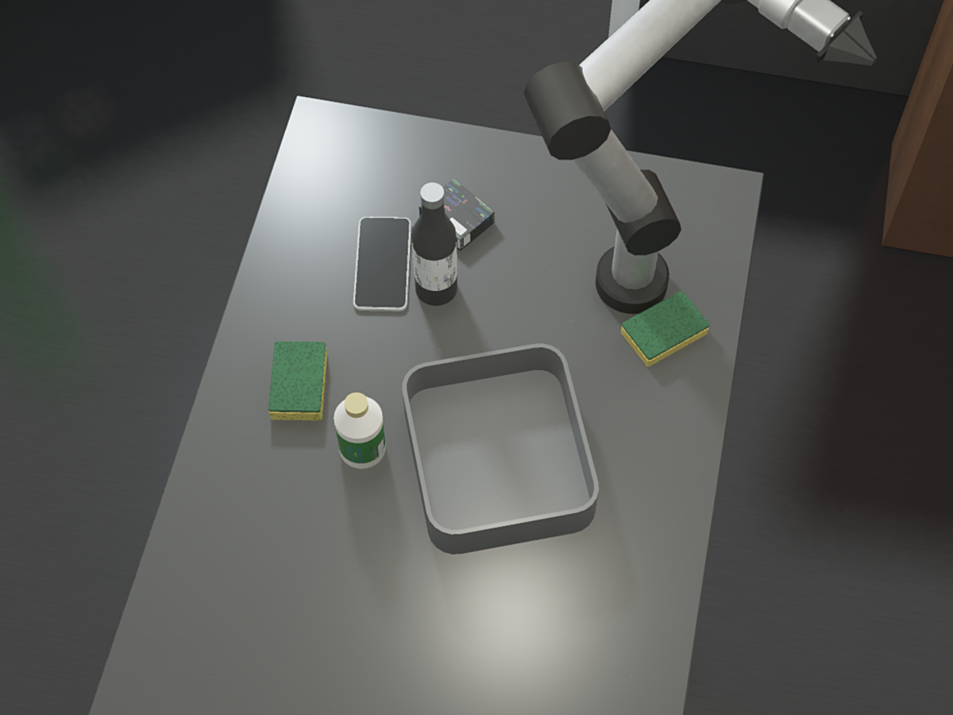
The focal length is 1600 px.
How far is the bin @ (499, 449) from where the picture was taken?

approximately 2.14 m

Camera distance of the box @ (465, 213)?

approximately 2.30 m

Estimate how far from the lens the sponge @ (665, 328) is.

approximately 2.21 m

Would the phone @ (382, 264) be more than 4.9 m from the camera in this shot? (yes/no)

no

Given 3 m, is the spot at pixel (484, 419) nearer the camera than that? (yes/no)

yes

